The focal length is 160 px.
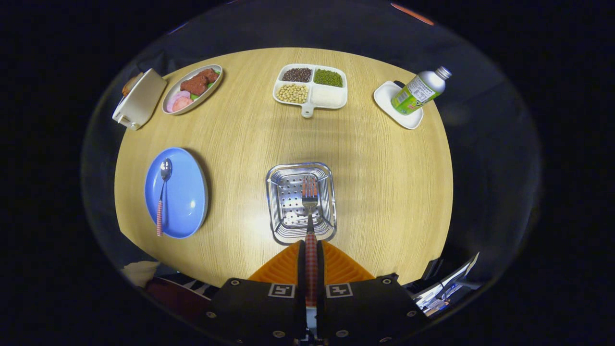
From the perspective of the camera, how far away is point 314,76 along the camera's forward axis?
284 mm

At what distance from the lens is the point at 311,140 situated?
0.926 feet

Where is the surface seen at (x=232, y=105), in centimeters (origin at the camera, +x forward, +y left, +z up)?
(27.9, 17.4, 18.8)

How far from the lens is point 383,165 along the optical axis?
0.949ft

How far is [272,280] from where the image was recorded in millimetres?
74

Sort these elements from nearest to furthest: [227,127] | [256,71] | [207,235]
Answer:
[207,235], [227,127], [256,71]

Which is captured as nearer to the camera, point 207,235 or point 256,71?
point 207,235

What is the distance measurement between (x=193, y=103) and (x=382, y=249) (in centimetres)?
55.4

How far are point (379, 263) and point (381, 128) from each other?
332 millimetres

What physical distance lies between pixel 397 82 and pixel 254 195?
1.668 feet

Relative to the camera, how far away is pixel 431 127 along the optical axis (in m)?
0.325

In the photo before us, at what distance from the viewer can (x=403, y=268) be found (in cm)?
26.9

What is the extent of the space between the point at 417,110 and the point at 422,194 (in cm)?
25.1

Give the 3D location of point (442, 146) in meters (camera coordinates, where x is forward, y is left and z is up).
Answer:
(0.323, -0.375, 0.107)

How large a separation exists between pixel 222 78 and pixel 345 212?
0.484m

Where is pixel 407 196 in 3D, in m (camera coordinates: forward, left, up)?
(0.287, -0.204, -0.042)

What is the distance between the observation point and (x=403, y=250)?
0.897ft

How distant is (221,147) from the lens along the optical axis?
26.7 centimetres

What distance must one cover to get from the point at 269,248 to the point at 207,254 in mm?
146

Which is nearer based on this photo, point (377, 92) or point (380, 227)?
point (380, 227)

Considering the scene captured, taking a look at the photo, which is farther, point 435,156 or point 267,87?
point 435,156

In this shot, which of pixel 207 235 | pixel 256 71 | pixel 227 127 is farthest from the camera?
pixel 256 71

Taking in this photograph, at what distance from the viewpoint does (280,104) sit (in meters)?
0.287
